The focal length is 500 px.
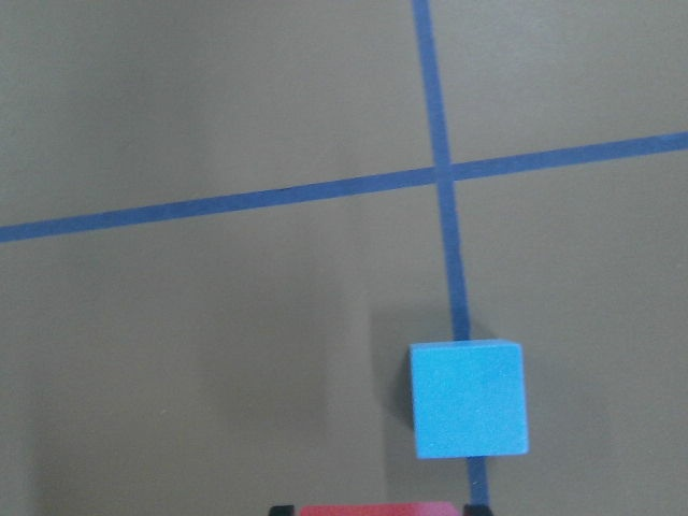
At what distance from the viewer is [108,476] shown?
0.28 metres

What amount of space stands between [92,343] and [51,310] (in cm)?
3.2

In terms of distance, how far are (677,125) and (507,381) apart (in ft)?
0.57

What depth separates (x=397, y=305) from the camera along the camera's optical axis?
274 mm

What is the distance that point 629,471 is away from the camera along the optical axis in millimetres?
256

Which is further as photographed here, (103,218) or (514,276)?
(103,218)

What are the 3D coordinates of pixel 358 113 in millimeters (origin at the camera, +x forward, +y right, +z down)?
(286, 8, -84)

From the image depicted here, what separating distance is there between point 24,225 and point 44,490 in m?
0.15

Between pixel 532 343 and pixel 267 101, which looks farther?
pixel 267 101

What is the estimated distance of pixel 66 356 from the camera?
28.3 centimetres

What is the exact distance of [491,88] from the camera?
28.2cm

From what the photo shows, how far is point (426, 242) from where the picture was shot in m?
0.28

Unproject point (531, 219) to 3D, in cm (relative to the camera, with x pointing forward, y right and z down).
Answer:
(27.3, 10.3, -2.2)

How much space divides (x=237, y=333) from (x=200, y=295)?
31 millimetres

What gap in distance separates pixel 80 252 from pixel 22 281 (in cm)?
3.8

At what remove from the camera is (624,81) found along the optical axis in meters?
0.28

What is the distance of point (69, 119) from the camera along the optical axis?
0.30m

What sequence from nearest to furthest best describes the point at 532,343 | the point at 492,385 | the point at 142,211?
the point at 492,385
the point at 532,343
the point at 142,211

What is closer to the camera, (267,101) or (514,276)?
(514,276)

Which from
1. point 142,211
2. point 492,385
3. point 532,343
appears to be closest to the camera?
point 492,385

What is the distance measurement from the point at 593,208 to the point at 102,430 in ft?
0.98

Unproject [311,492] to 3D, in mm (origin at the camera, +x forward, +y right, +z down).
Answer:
(267, -18, 125)

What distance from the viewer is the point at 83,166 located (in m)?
0.29
